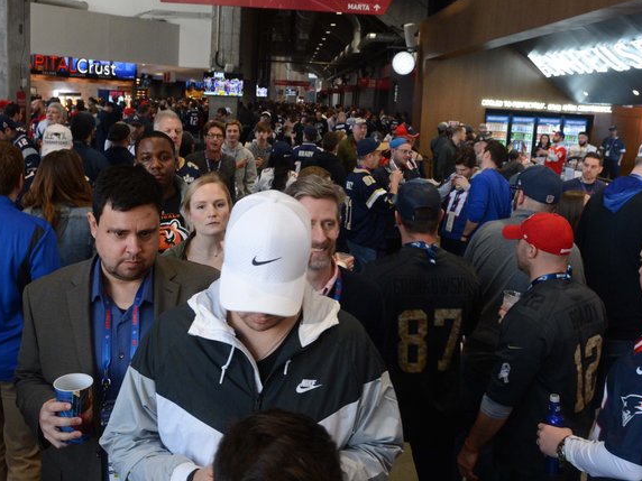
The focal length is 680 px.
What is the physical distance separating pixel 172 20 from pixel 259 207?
2138 centimetres

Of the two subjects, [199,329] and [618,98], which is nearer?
[199,329]

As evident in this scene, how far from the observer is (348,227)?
6203 mm

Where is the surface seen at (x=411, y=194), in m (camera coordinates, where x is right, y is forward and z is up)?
(0.42, 3.24, 0.22)

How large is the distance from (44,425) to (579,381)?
2.10 metres

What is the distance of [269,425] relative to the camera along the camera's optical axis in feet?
3.72

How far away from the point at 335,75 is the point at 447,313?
5878 centimetres

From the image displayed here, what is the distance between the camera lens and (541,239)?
297cm

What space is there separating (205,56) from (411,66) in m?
7.21

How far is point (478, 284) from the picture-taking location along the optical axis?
329 cm

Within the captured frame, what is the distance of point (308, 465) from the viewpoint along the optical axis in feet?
3.56

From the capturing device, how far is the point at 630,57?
513 inches

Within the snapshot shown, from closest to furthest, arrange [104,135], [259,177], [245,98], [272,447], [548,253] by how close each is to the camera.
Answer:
[272,447] < [548,253] < [259,177] < [104,135] < [245,98]

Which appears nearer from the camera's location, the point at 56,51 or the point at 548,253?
the point at 548,253

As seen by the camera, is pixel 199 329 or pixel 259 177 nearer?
pixel 199 329

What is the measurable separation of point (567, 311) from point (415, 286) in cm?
65

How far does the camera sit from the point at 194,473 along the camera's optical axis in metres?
1.50

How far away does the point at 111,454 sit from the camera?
5.72 ft

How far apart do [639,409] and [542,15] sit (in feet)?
32.2

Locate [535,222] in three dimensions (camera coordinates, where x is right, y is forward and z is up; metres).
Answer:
(0.93, 3.01, 0.08)

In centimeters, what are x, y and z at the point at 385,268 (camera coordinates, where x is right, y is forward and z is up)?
(29, 316, -13)

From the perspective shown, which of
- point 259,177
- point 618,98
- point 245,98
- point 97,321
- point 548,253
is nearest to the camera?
point 97,321

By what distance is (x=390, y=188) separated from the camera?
22.1 feet
